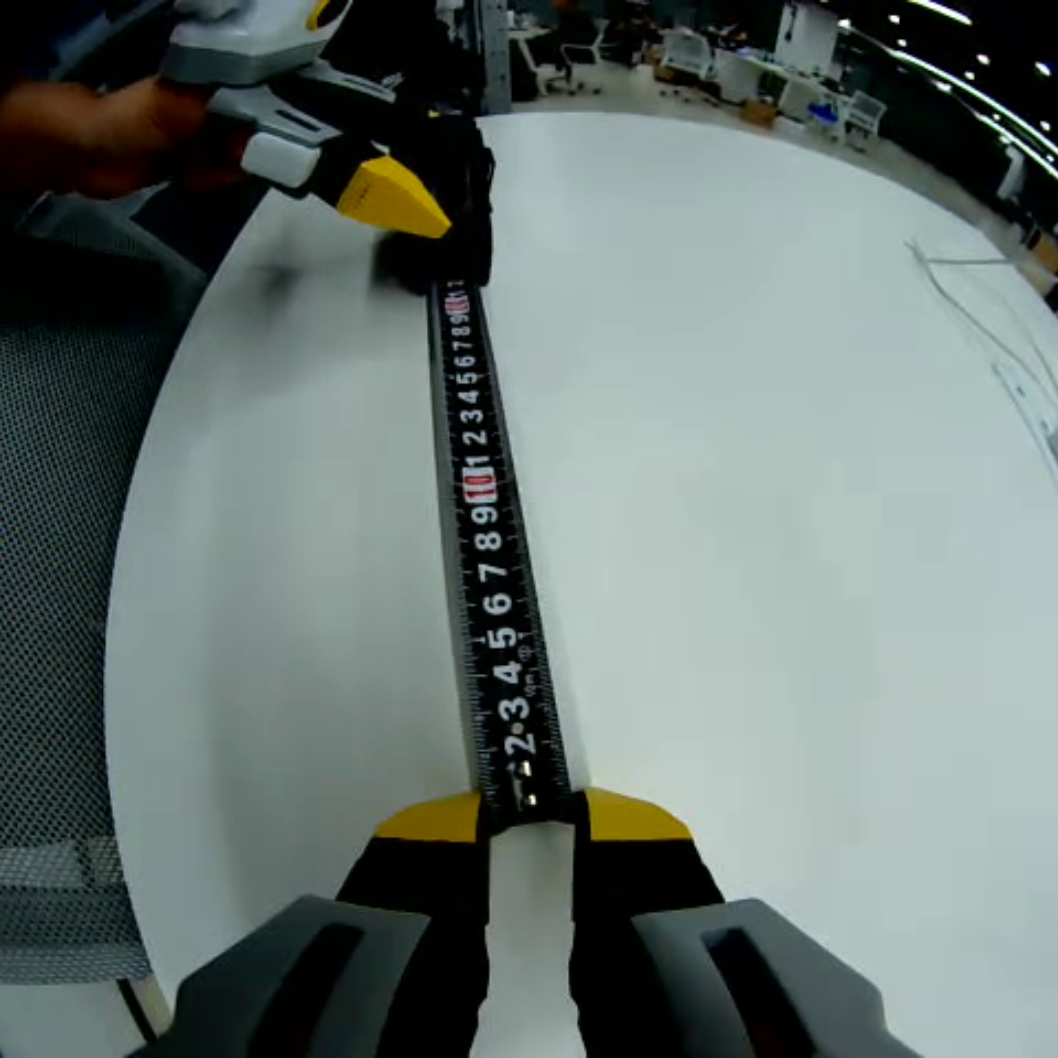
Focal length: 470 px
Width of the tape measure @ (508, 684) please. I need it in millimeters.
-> 23 millimeters
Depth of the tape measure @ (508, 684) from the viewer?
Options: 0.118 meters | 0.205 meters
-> 0.118 meters
